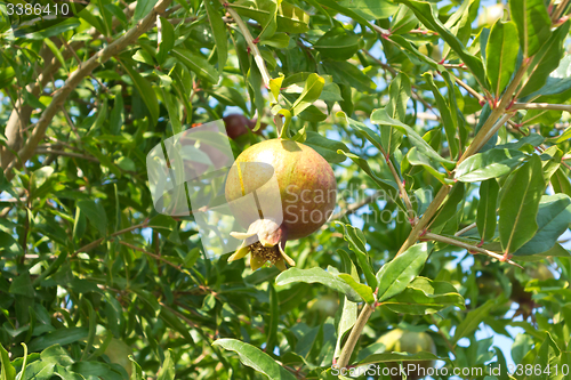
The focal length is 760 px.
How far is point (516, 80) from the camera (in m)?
0.482
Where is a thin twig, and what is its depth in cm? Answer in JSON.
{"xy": [467, 247], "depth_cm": 50.4}
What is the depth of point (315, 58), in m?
0.721
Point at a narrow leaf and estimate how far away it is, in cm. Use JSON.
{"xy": [521, 205], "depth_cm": 48.8}
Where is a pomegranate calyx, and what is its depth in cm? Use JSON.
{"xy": [263, 244], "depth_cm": 50.1}
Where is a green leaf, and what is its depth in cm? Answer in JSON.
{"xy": [346, 304], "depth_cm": 59.2}
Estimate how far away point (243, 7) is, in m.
0.595
